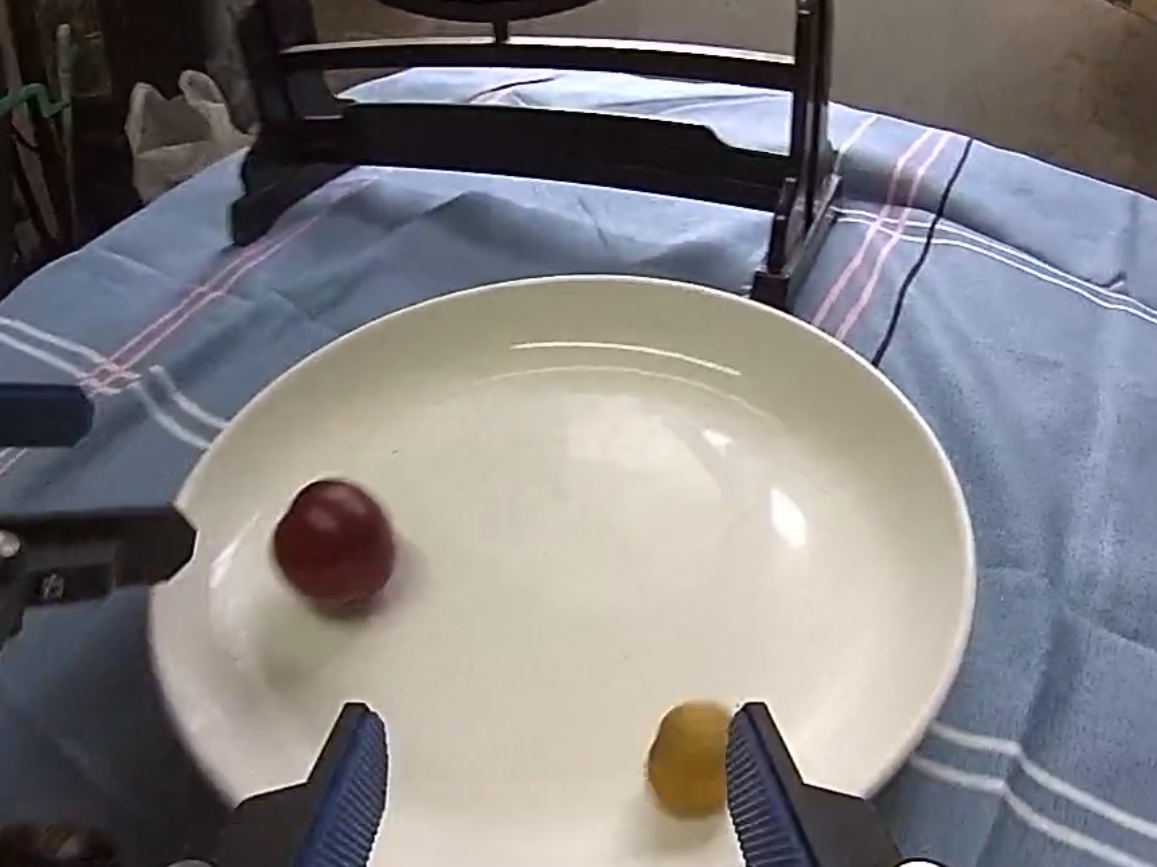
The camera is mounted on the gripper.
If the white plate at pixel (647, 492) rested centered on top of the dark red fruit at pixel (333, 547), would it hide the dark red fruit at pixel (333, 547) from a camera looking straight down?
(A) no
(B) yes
(B)
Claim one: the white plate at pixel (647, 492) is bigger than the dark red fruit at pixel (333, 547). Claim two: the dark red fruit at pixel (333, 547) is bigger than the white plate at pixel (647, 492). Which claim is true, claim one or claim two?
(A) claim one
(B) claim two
(A)
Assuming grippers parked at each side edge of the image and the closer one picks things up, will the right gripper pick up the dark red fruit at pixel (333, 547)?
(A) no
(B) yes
(A)
